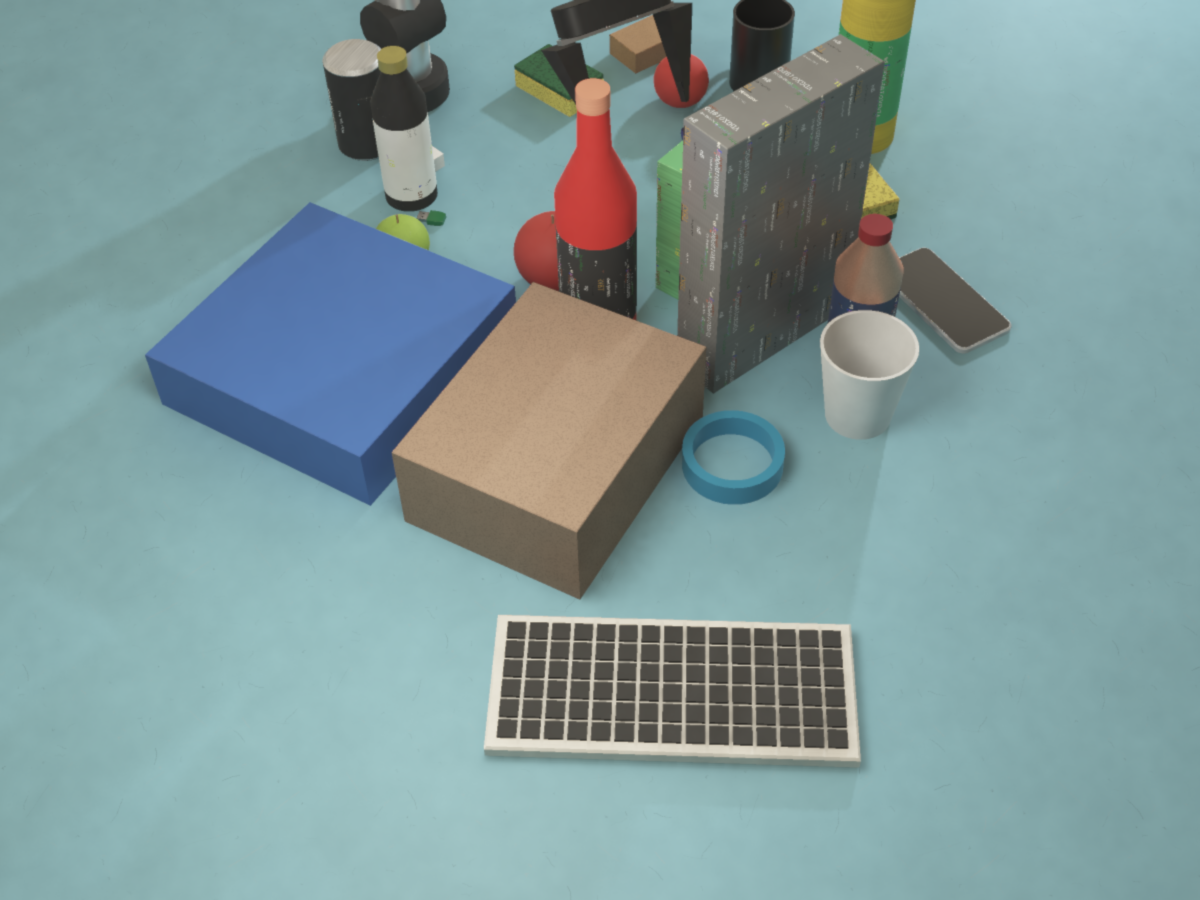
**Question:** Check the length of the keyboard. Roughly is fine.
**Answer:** 30 centimeters

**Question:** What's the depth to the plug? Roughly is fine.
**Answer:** 165 centimeters

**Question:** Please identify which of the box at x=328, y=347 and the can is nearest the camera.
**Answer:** the box

